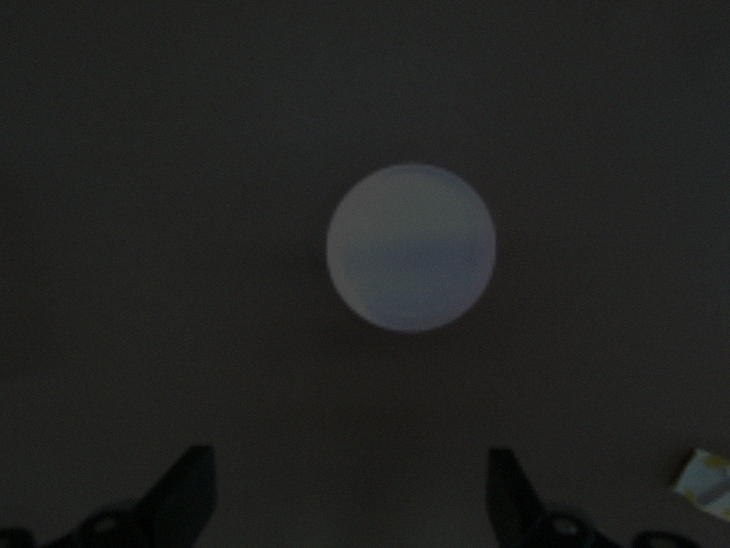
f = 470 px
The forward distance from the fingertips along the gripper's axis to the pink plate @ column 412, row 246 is 0.37 metres.
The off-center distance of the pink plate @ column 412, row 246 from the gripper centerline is 0.04 metres to the right.
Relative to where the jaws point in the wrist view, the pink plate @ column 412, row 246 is 0.07 metres up.
